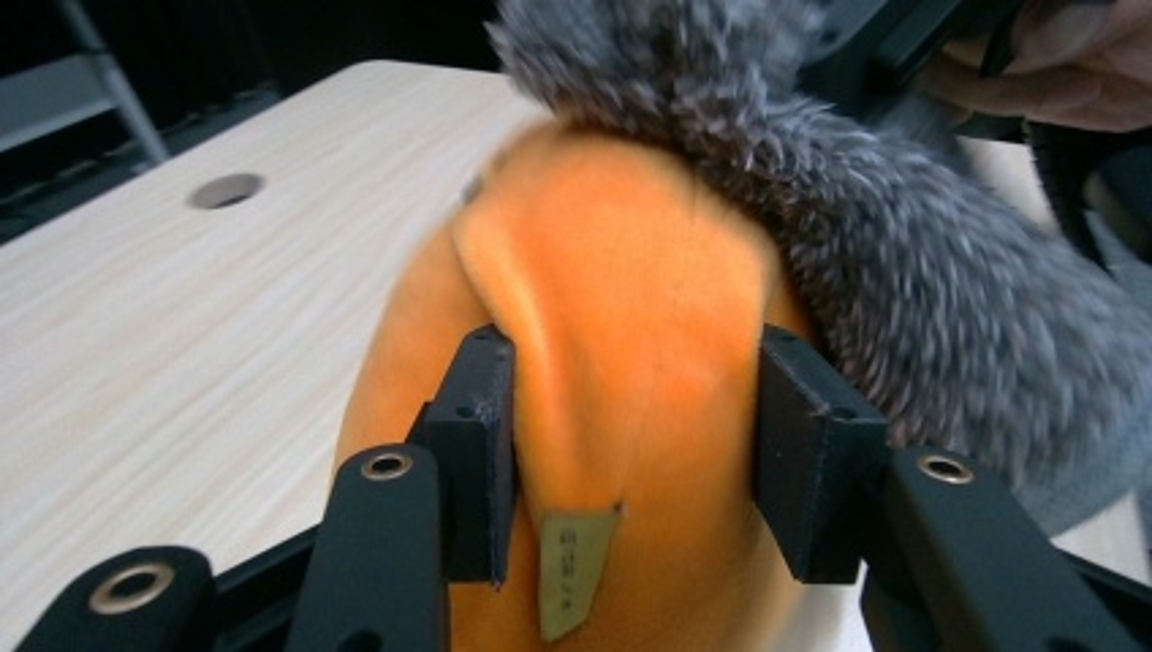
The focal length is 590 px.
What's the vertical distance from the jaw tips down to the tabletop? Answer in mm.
approx. 119 millimeters
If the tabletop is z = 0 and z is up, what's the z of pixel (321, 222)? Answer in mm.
approx. 0 millimeters
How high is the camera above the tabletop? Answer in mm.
approx. 203 millimeters
